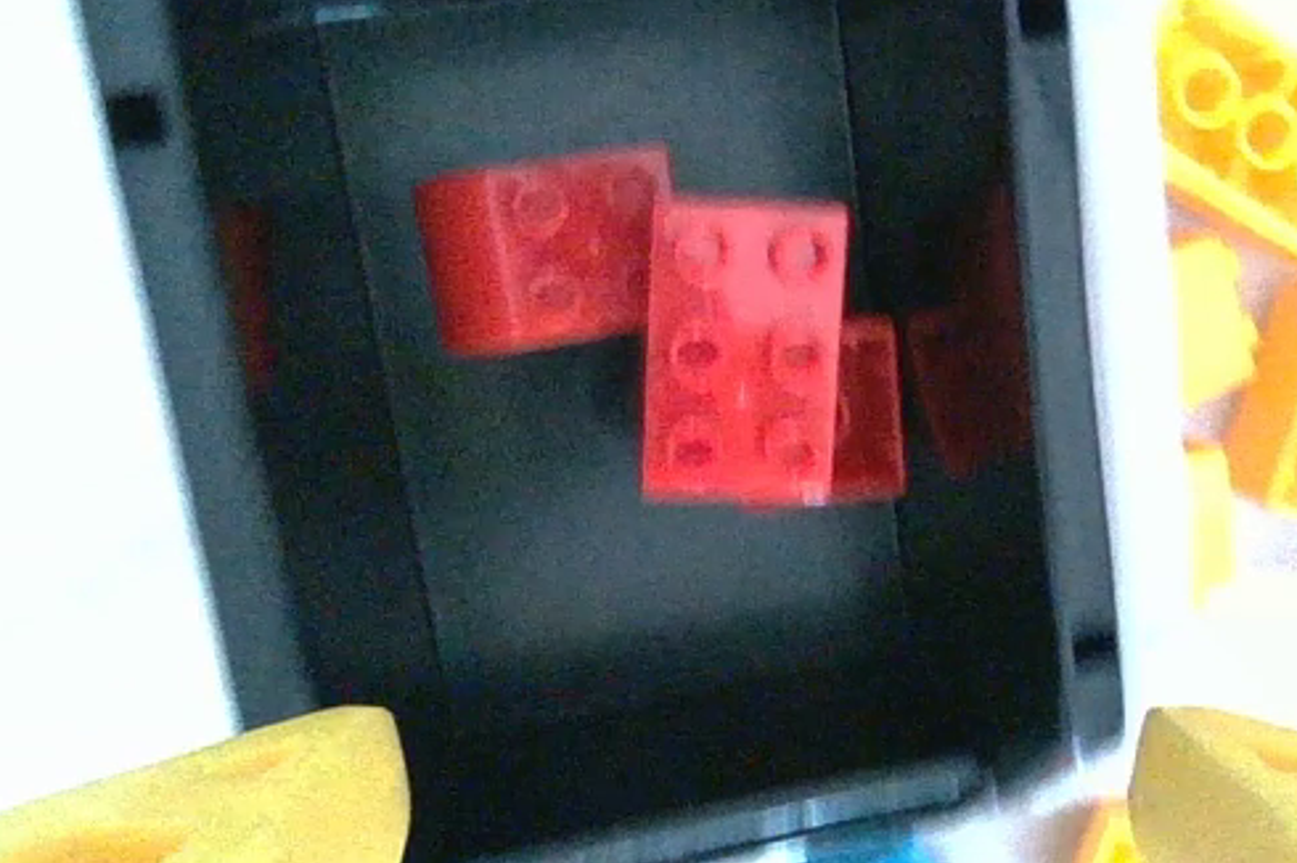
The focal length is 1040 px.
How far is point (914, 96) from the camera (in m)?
0.172
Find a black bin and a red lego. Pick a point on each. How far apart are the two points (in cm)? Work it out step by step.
Black bin: pixel (348, 1), depth ≈ 18.4 cm
Red lego: pixel (538, 247), depth ≈ 18.1 cm
Gap across the image ≈ 5.6 cm
Depth gap = 18.4 - 18.1 = 0.3 cm
Total distance = sqrt(gap across the image^2 + depth gap^2) = sqrt(5.6^2 + 0.3^2) = 5.6 cm
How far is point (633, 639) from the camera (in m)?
0.217
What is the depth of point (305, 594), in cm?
13.8
